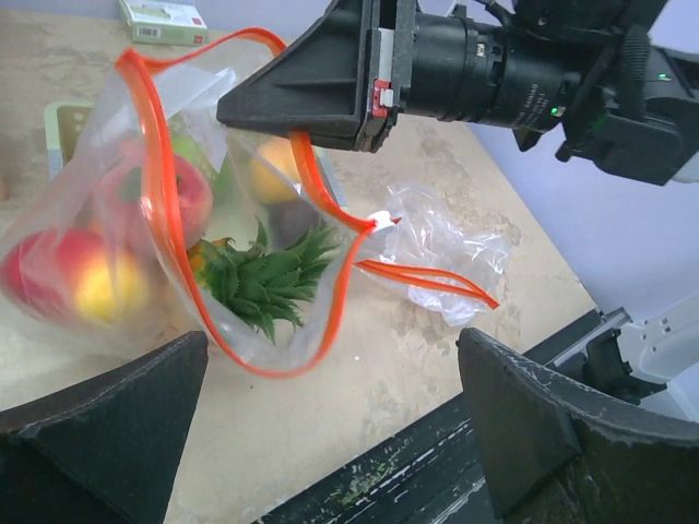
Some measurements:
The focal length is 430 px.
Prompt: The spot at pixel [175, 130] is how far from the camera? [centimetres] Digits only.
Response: 24.0

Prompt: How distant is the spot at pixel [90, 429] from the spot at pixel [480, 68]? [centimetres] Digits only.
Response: 24.2

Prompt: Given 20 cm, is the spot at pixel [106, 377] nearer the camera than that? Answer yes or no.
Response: yes

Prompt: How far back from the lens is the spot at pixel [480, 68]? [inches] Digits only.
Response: 9.3

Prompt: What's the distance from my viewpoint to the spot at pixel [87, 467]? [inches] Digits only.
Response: 3.1

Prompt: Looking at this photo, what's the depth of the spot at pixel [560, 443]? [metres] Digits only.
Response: 0.078

